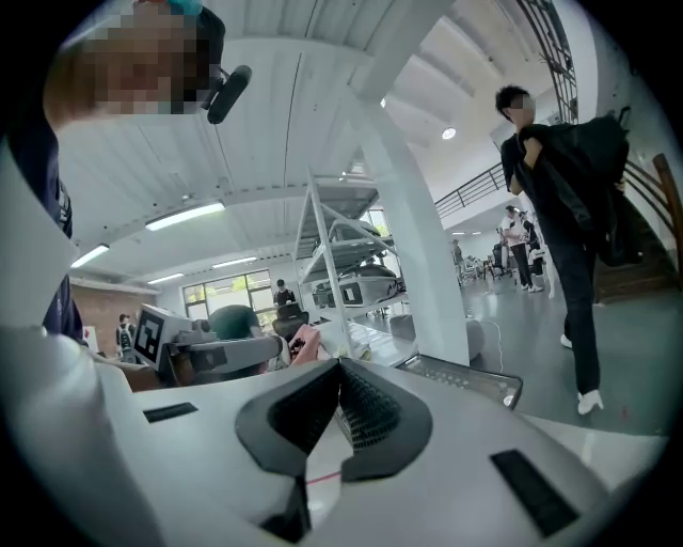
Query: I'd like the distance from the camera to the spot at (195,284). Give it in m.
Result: Close to 3.937 metres.
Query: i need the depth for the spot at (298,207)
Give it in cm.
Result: That's 275.8 centimetres.
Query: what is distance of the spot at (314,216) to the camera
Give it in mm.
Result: About 1291 millimetres.
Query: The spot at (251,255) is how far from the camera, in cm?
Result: 389.8 centimetres, roughly.
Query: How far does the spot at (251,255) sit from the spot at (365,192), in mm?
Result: 3770 millimetres or so.
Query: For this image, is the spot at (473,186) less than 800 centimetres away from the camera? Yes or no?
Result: yes
